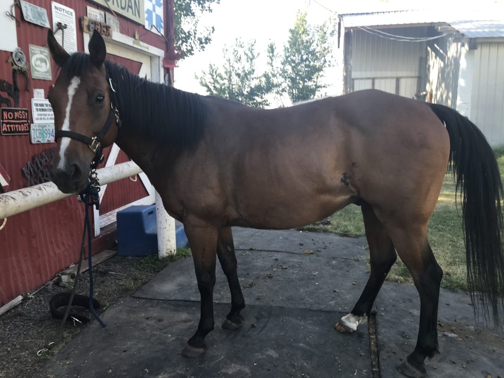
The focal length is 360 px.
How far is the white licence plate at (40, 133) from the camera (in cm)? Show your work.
Opposite edges: (30, 133), (54, 133)
Physical span: about 22.9 cm
Apparent span = 54 - 30 = 24 px
Distance = focal length * physical span / apparent span = 360 * 22.9 / 24 = 343.5 cm
